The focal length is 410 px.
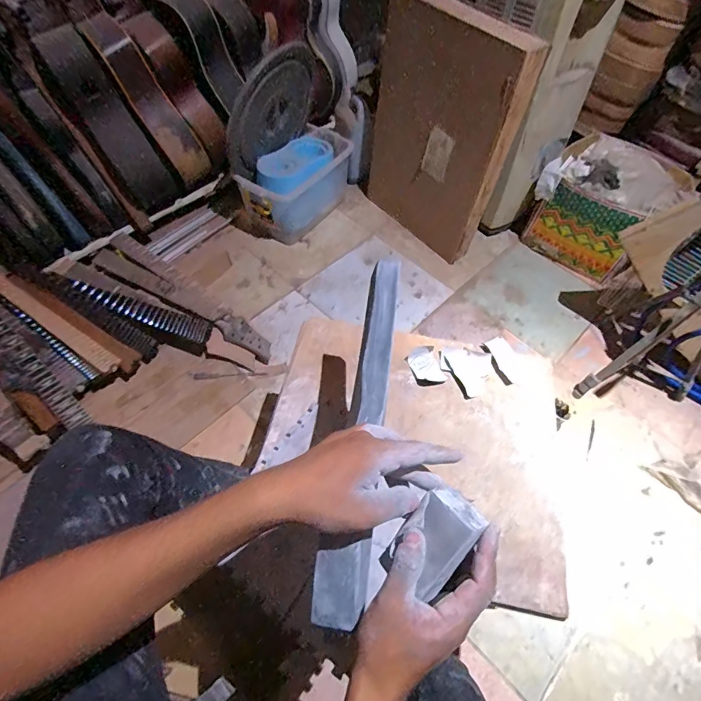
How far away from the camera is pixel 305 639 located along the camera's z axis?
2.889 ft

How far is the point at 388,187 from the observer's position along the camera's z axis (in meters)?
1.565

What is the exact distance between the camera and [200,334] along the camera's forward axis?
121.7 cm

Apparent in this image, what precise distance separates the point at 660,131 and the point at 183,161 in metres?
1.630

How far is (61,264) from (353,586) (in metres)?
1.384

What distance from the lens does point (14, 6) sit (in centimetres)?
105.2

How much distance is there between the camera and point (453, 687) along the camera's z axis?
61.2 centimetres

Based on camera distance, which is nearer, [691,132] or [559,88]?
[559,88]

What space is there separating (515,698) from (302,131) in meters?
1.780

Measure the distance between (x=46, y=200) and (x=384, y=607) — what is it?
160.0cm

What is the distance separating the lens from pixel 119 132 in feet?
4.038

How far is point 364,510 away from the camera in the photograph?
30.5 centimetres

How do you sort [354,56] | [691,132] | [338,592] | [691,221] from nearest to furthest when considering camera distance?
[338,592]
[691,221]
[691,132]
[354,56]

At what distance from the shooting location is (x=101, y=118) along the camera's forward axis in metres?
1.163

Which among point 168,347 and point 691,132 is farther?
point 691,132

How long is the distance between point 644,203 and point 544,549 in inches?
43.81

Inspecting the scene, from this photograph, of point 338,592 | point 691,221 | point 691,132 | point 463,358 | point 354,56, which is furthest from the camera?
point 354,56

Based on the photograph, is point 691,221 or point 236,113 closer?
point 691,221

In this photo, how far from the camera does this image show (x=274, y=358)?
1.250m

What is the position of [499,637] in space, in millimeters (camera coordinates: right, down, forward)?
(333, 641, 906)

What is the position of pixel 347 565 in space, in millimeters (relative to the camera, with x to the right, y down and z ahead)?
(-3, 176, 332)

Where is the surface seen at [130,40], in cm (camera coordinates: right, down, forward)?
(-61.8, -86.9, 113.8)

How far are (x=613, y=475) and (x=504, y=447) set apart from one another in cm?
61.0
